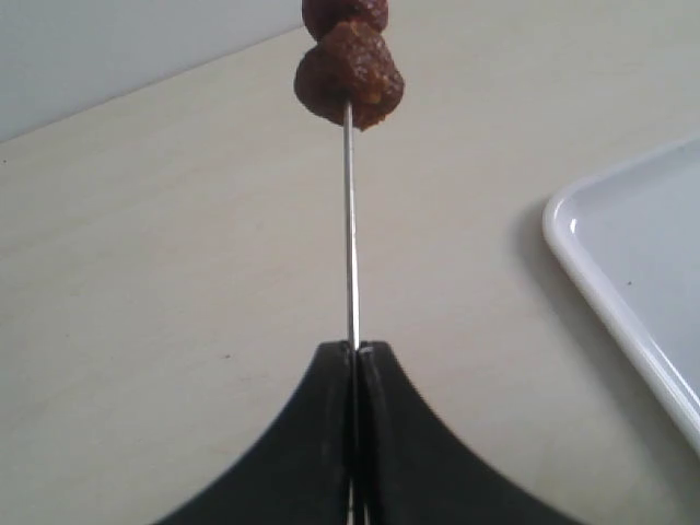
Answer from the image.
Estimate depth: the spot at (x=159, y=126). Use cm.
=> It's roughly 38.1cm from the lens.
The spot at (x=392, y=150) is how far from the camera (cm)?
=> Its depth is about 34.4cm.
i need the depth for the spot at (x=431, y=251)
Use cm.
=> Maybe 30.3cm.
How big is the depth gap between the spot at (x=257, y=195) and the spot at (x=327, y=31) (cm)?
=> Roughly 21.2cm farther from the camera.
